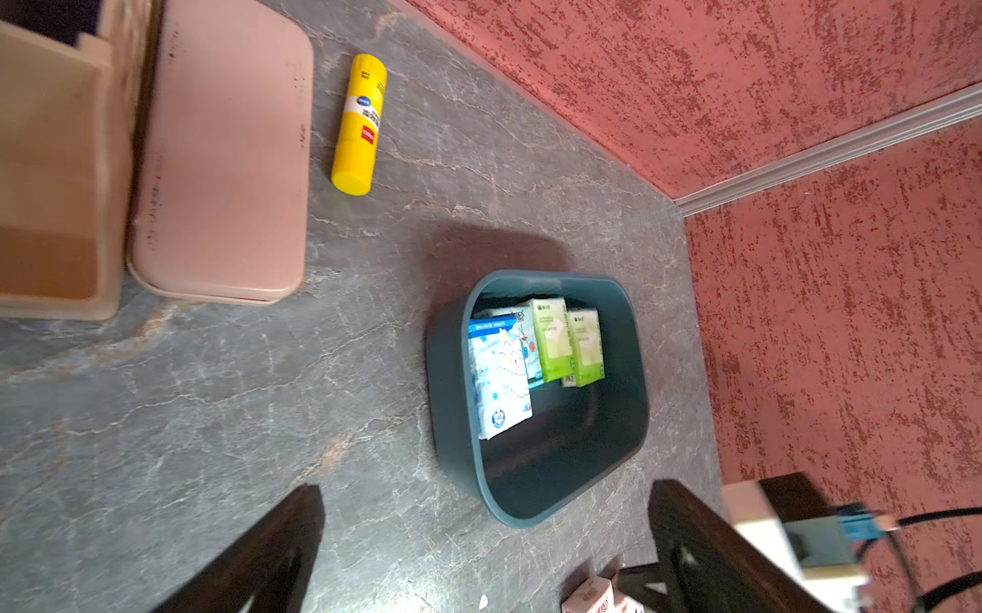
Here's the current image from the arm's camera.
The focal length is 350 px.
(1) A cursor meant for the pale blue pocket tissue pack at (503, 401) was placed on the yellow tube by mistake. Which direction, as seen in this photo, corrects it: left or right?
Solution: right
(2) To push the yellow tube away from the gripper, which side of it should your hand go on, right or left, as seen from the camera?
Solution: right
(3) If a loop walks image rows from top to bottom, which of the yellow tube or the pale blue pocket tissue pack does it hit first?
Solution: the yellow tube
